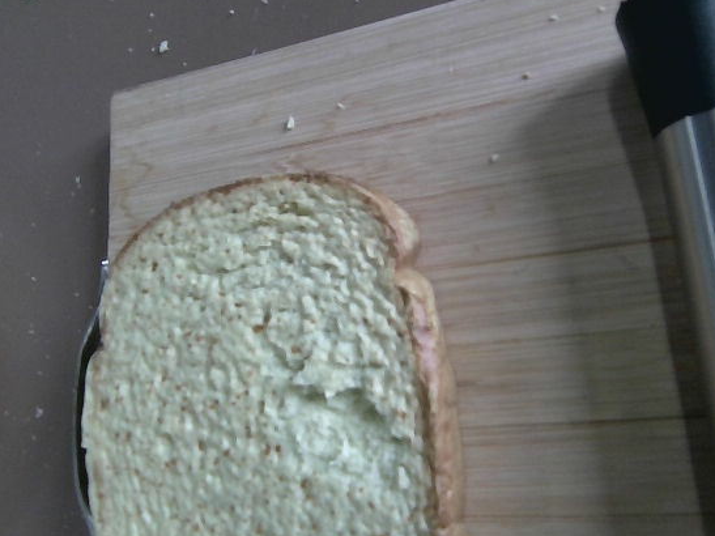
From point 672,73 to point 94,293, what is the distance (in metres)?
0.21

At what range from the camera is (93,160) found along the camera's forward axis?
0.26 metres

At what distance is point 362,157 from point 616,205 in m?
0.08

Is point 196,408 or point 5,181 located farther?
point 5,181

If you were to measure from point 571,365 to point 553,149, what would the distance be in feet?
0.20

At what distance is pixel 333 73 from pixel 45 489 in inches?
7.42

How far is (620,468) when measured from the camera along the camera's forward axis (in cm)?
15.2

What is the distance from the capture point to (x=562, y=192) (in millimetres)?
169

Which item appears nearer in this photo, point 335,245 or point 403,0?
point 335,245

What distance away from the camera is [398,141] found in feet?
0.62

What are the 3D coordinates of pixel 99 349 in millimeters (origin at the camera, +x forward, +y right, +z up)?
(192, -80, -26)

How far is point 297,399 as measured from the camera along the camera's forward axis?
0.547ft

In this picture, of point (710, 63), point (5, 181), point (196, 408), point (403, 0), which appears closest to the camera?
point (710, 63)

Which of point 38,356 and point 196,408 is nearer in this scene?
point 196,408

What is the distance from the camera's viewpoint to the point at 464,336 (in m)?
0.17

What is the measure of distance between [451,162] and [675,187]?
6.4cm

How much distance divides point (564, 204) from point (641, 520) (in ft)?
0.28

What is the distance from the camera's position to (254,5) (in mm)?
240

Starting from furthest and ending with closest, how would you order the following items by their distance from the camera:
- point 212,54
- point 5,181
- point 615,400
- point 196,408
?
point 5,181 → point 212,54 → point 196,408 → point 615,400

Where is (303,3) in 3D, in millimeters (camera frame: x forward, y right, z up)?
(232, -20, 101)

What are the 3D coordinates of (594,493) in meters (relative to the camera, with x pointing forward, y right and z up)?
(0.154, 0.061, -0.058)

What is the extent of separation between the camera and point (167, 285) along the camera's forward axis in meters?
0.19

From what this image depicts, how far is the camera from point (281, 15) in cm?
23.5
